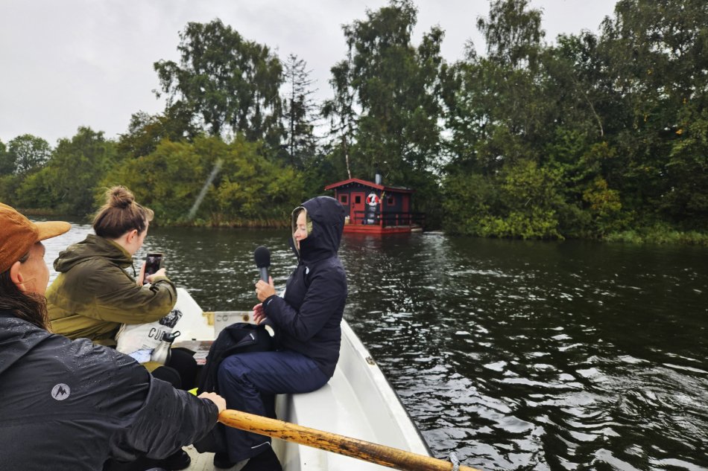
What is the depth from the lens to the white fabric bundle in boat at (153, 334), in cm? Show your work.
Edge pixels: (116, 339), (180, 318)
Real size across the view ≈ 40.7 cm
Size in pixels = √((180 − 116)² + (339 − 318)²) = 67 px
Focal length ≈ 410 px
Depth = focal length × real size / size in pixels = 410 × 40.7 / 67 = 249.1 cm
